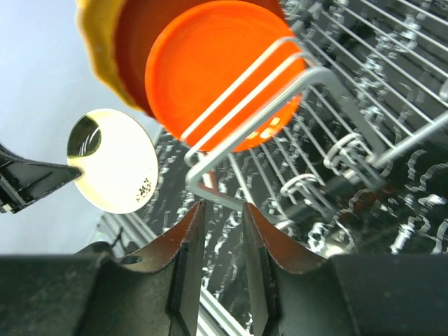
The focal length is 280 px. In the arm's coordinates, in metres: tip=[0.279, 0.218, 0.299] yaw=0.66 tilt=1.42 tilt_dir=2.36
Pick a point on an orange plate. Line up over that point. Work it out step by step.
Orange plate: at (217, 70)
Spot straight below the gripper: (370, 269)
Error right in the image: about -0.029 m
Error up in the image: about 0.147 m
Image right, in the arm's axes = (cos(yaw), sin(yaw)) = (cos(0.66), sin(0.66)) = (0.790, 0.613)
Image up, in the arm's axes = (-sin(yaw), cos(yaw)) = (-0.613, 0.790)
Move = error right * image right + error up * image up = -0.029 * (0.790, 0.613) + 0.147 * (-0.613, 0.790) = (-0.113, 0.098) m
New position = tip + move = (0.279, 0.218) + (-0.113, 0.098) = (0.166, 0.316) m
Distance to move = sqrt((-0.113)^2 + 0.098^2) = 0.150 m
Lined up already (within 0.02 m)? 0.150 >= 0.02, so no
